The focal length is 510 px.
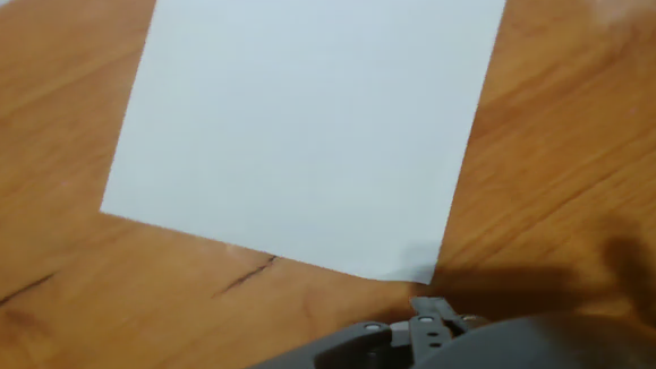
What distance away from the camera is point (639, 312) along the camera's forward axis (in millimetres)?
302

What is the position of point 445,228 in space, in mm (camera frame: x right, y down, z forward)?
(72, 27, 313)

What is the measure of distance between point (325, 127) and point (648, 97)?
198 millimetres

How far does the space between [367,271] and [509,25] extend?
0.576ft

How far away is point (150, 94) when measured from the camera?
0.327m

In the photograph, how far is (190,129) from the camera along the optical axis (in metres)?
0.325

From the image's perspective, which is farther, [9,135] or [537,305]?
[9,135]

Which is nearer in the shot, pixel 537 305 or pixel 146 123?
pixel 537 305

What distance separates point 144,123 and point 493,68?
22.0 centimetres

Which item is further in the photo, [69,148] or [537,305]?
[69,148]

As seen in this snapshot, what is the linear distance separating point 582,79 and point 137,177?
28.2 cm

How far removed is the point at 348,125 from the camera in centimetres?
31.9

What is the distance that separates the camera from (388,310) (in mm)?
312

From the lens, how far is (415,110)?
31.7 cm

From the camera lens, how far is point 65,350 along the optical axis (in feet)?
1.060

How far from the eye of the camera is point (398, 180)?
31.6 cm

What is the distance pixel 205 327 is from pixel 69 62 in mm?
187

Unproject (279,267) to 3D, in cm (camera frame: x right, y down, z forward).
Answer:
(-3.0, 5.2, 31.7)

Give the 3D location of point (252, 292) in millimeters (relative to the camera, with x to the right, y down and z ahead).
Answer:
(-47, 67, 318)

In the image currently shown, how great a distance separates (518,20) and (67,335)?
0.341m

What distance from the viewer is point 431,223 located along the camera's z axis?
12.33 inches
